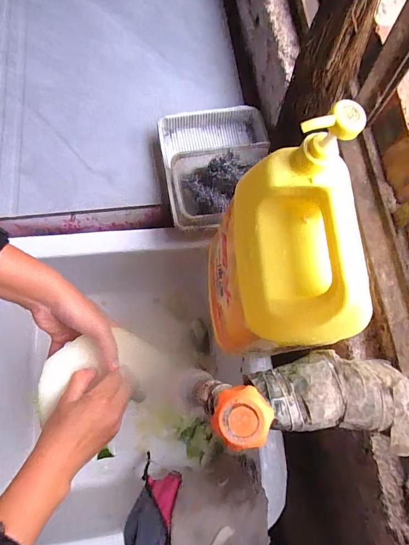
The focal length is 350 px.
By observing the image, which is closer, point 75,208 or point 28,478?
point 28,478

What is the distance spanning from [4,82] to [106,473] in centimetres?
72.2

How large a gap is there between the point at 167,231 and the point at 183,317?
0.201 m

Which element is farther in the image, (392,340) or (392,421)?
(392,340)

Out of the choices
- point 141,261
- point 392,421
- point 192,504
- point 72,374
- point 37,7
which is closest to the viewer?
point 392,421

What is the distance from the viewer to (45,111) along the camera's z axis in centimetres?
62.6

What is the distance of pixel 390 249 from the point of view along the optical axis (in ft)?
1.354

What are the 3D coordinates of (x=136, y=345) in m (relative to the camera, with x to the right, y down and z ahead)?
(-0.092, 0.097, 0.472)

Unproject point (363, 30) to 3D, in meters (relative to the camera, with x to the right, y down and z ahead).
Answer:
(0.140, -0.213, 0.311)

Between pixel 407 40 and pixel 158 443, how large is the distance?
675mm

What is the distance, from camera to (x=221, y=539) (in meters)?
0.442

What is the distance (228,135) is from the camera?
2.094 ft

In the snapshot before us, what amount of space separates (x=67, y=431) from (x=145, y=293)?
0.333 m

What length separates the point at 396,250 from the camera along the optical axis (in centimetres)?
41.2

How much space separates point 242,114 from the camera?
609mm

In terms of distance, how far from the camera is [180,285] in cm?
67.4

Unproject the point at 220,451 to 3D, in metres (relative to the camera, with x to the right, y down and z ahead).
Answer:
(0.029, 0.326, 0.643)

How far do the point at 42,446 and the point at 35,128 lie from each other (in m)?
0.511

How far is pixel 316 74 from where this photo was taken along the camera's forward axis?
0.343 m

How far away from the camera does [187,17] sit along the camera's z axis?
0.760m

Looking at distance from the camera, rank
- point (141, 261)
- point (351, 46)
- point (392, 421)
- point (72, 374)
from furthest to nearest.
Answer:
point (141, 261) → point (72, 374) → point (351, 46) → point (392, 421)

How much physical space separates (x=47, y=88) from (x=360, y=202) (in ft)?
1.922

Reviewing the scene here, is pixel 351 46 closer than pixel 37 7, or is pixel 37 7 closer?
pixel 351 46
